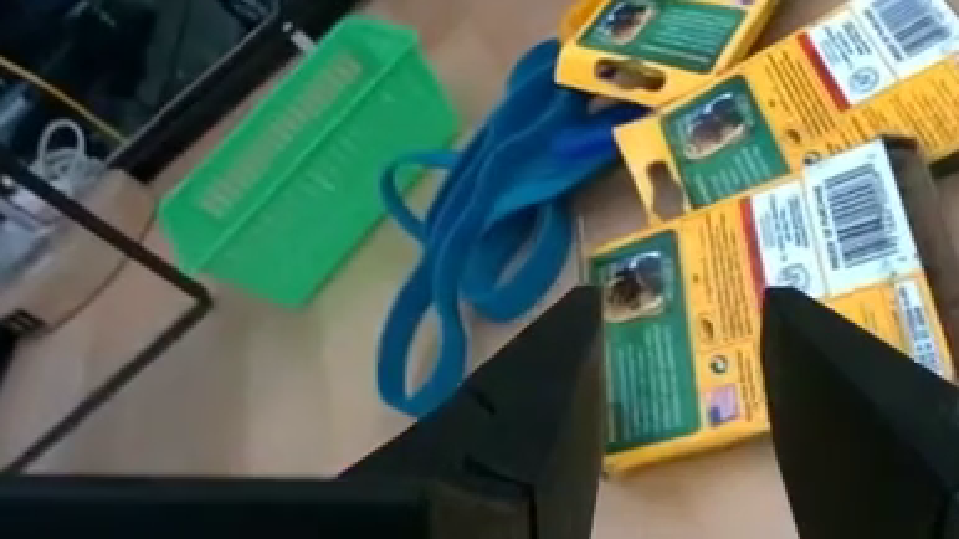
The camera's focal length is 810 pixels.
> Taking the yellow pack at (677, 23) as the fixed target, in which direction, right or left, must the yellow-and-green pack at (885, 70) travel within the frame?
left
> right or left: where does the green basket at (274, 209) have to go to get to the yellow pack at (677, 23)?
right
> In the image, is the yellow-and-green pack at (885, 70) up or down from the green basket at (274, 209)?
up
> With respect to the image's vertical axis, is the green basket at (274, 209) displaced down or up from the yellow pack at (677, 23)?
down
